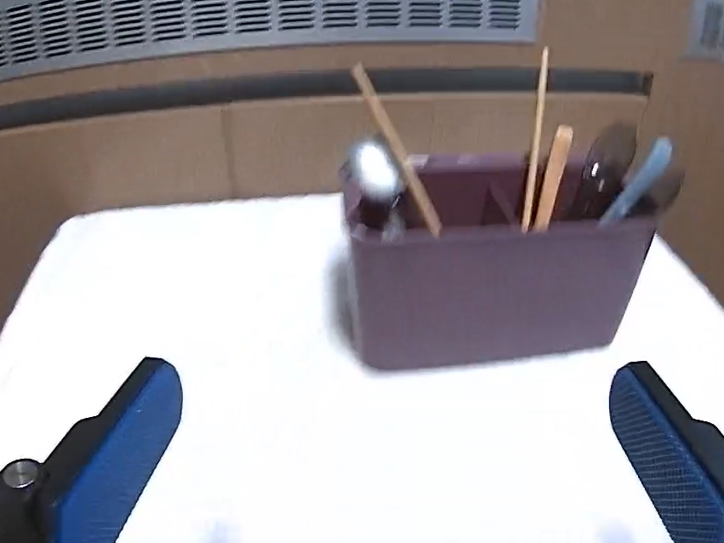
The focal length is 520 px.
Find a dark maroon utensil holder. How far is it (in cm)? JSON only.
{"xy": [478, 292], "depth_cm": 28.3}
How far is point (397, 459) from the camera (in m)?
0.258
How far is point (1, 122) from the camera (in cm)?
41.2
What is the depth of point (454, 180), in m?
0.330
